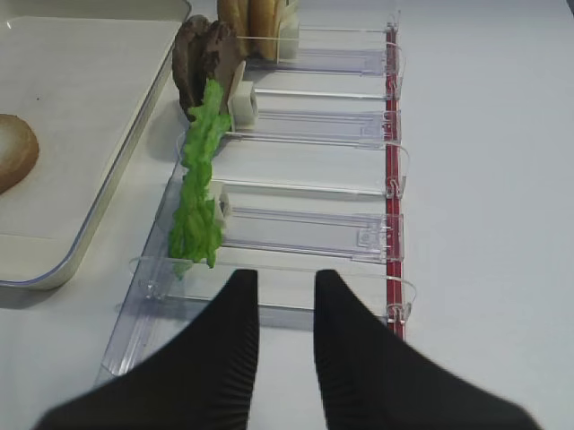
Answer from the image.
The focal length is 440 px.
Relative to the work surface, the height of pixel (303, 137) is 0.0 cm.
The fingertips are 16.9 cm off the work surface.
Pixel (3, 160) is 2.0 cm above the work surface.
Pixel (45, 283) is 1.6 cm above the work surface.
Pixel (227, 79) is 6.1 cm above the work surface.
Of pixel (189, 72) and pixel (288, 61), pixel (288, 61) is lower.
